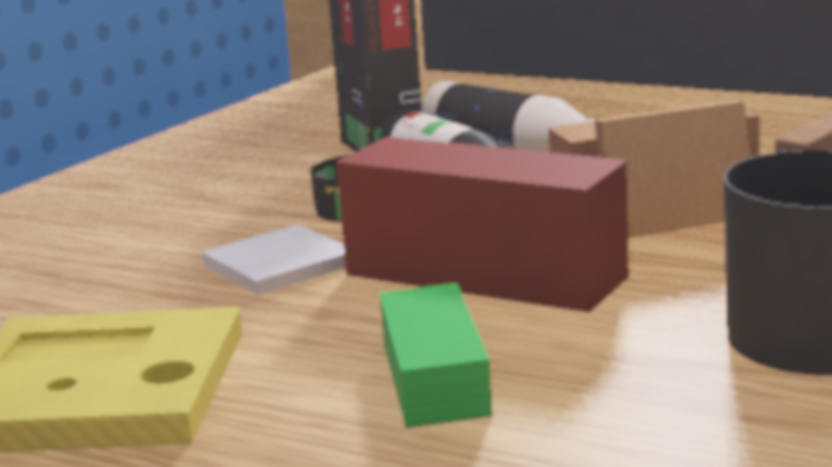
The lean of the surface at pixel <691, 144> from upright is 12 deg.
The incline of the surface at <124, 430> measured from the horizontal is 90 deg.
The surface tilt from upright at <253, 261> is 90 deg.
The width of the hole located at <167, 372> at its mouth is 2.7 cm.
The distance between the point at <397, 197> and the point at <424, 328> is 14.0 cm.
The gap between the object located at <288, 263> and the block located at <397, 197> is 0.4 cm.
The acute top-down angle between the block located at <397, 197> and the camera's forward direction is 58 deg.
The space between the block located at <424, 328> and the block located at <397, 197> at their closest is 5.2 cm.
